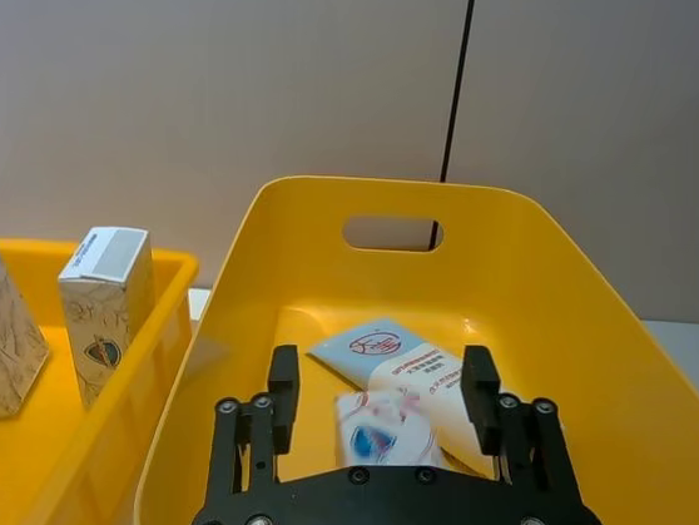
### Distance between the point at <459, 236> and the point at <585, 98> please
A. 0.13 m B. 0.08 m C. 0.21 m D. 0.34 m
A.

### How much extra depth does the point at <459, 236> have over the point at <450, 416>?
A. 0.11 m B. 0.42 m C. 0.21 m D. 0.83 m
A.

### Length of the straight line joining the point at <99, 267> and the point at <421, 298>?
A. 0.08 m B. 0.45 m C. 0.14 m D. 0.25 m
D.

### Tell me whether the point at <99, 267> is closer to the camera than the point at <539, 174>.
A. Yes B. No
A.

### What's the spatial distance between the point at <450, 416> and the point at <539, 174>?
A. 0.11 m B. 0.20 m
B.

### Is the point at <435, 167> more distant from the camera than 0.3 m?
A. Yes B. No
A.

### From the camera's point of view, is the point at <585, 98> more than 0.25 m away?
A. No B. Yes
B.

